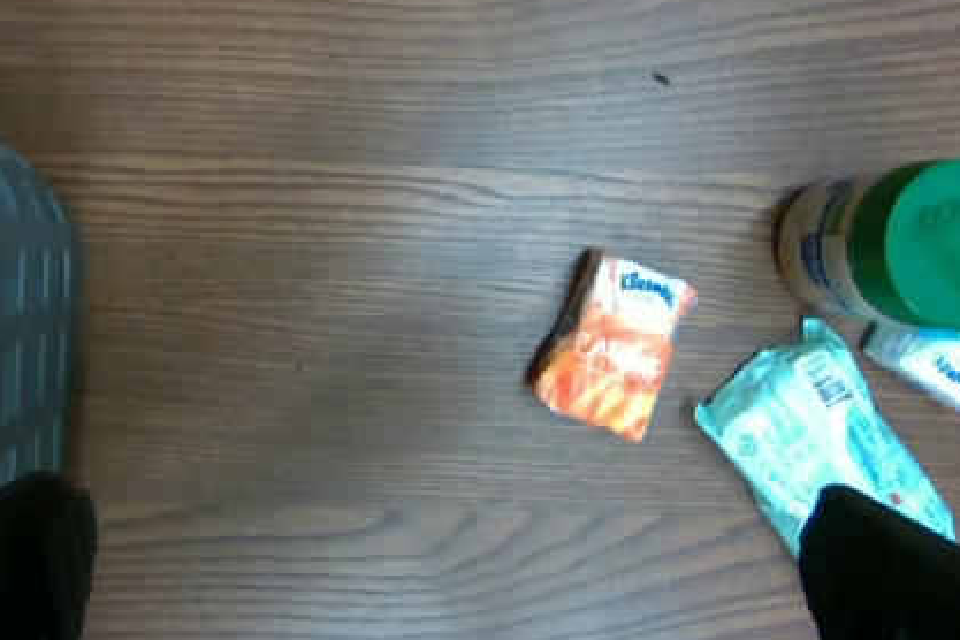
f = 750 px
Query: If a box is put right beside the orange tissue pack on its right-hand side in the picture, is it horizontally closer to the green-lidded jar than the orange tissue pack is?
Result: Yes
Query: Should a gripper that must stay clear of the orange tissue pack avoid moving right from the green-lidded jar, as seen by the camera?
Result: No
